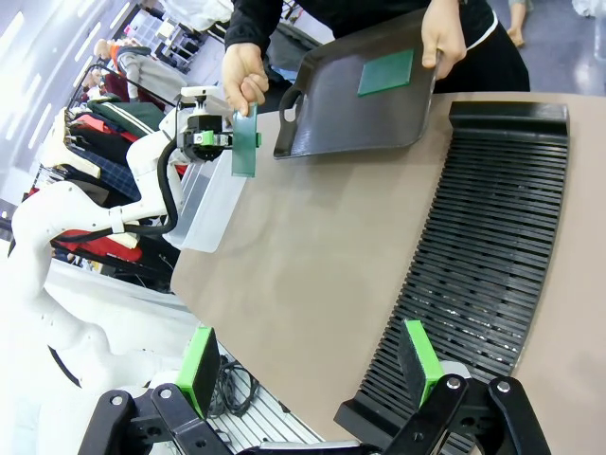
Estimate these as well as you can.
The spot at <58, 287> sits 152.9 cm from the camera.
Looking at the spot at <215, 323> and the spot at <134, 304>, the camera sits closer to the spot at <215, 323>.
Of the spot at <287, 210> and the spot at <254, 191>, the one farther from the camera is the spot at <254, 191>.
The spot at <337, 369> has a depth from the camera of 49.8 cm.
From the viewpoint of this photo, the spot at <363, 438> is 37.8 cm away.
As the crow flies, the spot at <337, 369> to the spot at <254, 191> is 50.3 cm.
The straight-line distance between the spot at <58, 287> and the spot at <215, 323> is 136.5 cm.
